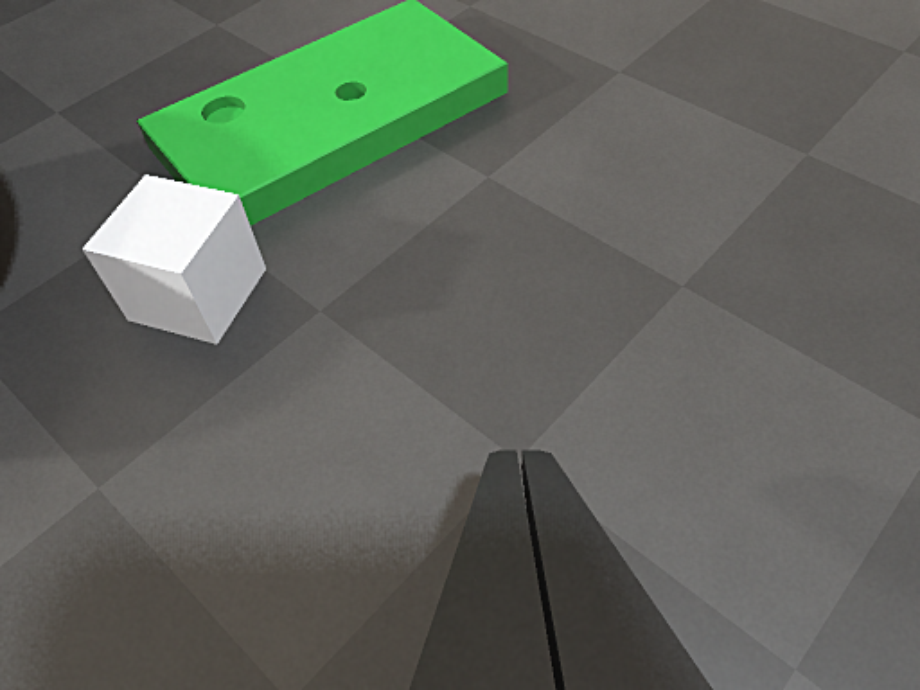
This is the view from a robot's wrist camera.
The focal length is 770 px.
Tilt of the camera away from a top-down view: 37°
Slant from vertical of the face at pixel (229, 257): 0°
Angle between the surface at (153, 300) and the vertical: 0°
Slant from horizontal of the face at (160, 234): 0°
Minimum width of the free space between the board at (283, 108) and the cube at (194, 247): 0.006 meters
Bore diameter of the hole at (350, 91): 0.008 meters
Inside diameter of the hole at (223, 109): 0.011 meters
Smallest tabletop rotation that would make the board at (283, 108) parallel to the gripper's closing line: 37°
